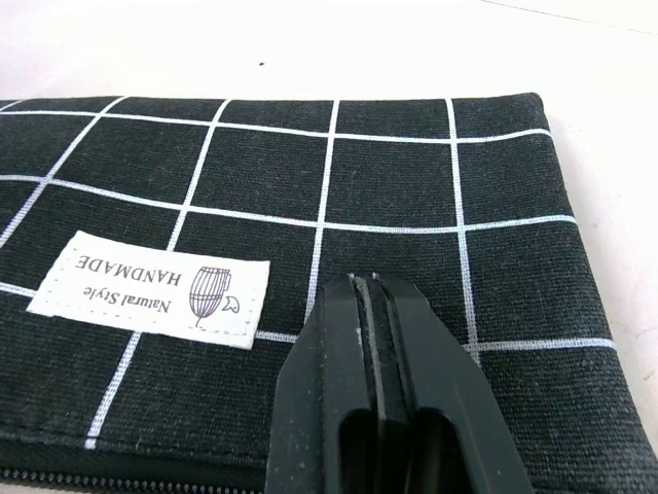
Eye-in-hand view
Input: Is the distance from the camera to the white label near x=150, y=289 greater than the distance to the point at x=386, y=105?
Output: No
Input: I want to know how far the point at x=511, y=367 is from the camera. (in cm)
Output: 8.5
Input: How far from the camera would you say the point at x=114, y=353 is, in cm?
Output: 9.2
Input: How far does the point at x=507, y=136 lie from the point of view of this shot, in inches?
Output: 5.0
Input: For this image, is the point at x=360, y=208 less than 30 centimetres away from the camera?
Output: Yes
